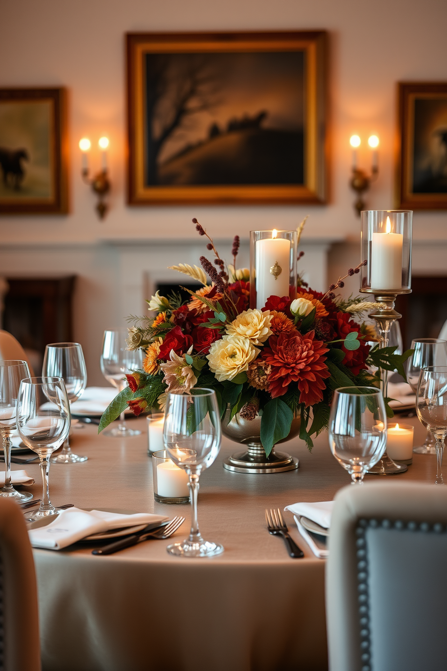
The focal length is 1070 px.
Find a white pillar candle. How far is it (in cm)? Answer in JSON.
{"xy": [272, 268], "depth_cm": 162.8}
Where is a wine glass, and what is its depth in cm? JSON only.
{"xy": [192, 453], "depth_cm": 128.3}
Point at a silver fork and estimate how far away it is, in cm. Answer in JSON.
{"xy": [142, 537], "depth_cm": 133.5}
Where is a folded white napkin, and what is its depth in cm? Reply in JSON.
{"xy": [84, 526], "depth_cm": 132.0}
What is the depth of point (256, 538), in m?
1.351
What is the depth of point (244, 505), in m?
1.480
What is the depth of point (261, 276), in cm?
163.9
